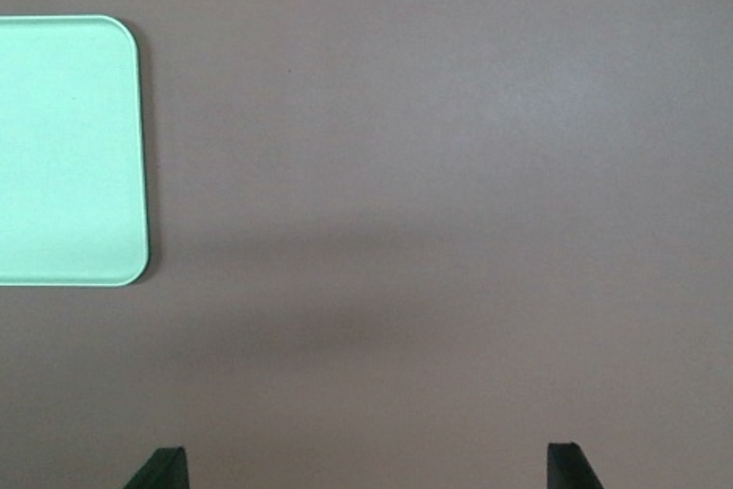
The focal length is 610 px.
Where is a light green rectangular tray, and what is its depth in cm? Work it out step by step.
Position in the image: (24, 190)
Edge pixels: (24, 18), (24, 284)
Size in the image = 284 - 18 = 266 px
Real size ~ 26.6 cm
Distance = focal length * real size / size in the image = 610 * 26.6 / 266 = 61.0 cm
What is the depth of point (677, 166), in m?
0.59
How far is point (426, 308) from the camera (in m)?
0.61
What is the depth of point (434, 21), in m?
0.58
